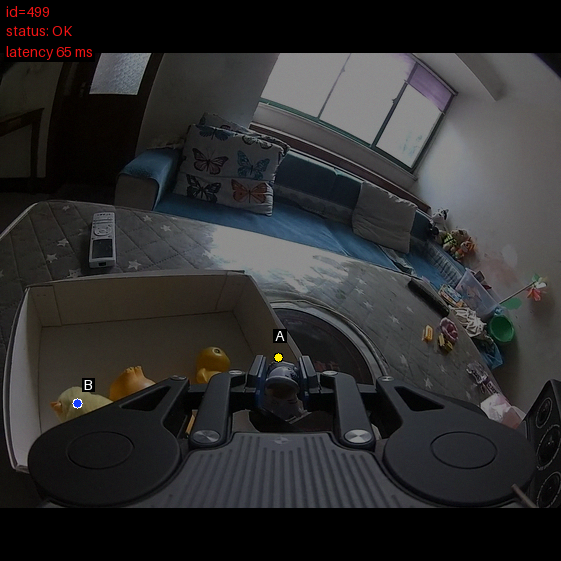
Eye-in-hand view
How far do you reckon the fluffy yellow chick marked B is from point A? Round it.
21 cm
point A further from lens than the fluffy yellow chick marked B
yes
